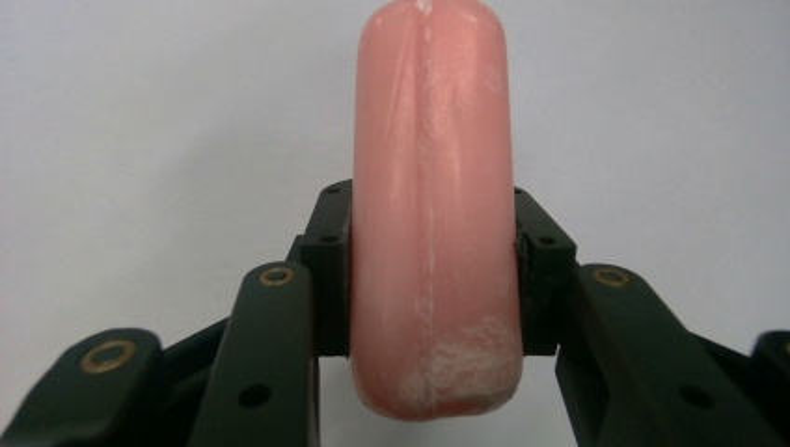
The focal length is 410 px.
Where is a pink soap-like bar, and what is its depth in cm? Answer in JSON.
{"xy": [435, 284], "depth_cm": 7.5}
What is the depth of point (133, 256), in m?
0.146
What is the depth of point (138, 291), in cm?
14.3
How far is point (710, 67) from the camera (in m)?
0.190
